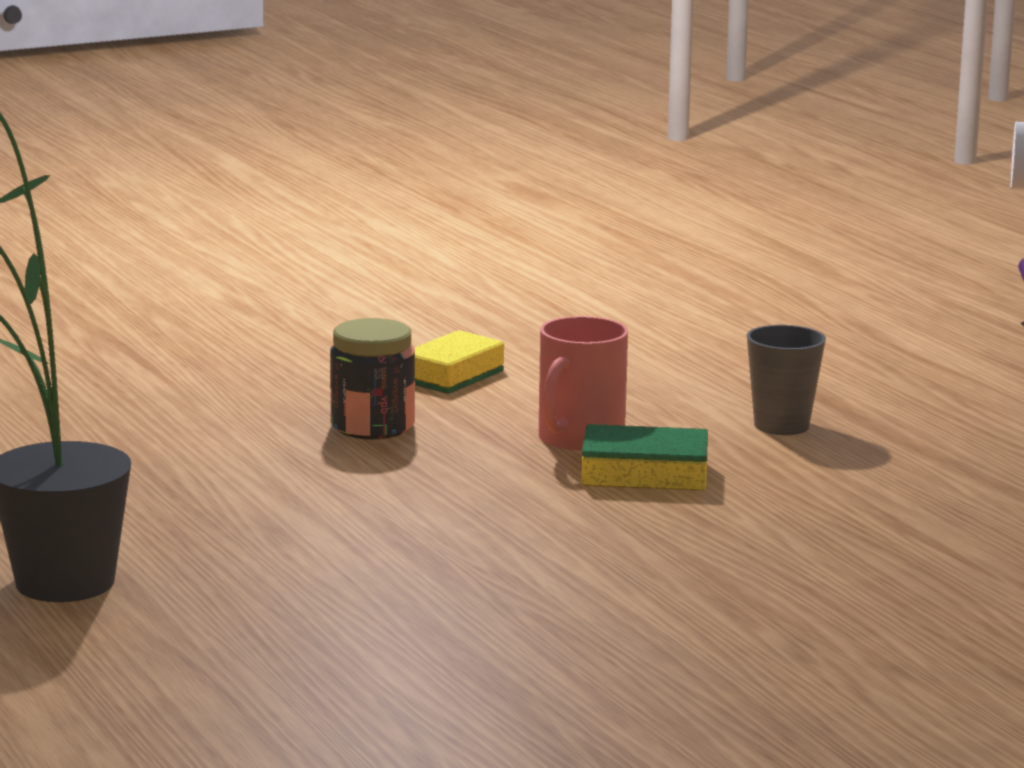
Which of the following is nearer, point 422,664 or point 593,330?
point 422,664

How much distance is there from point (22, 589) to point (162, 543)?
0.478 feet

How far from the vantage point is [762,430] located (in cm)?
245.7

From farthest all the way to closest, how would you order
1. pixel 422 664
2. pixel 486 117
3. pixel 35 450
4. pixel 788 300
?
1. pixel 486 117
2. pixel 788 300
3. pixel 35 450
4. pixel 422 664

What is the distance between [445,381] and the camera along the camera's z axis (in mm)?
2541

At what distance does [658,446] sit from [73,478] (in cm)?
54.2

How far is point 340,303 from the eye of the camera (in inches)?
110.79

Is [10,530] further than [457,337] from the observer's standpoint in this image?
No

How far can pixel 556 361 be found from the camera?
2365 millimetres

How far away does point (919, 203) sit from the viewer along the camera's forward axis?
10.598 feet

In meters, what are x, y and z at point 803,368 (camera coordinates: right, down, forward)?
(0.266, -0.014, 2.422)

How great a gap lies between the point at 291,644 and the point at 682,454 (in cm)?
45.7

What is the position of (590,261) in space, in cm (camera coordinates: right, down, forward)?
(8.8, -13.7, 297.6)

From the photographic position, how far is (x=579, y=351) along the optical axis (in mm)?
2374

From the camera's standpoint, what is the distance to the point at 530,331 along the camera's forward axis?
8.964ft

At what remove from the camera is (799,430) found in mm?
2452

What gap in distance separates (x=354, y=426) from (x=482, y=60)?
1642 millimetres
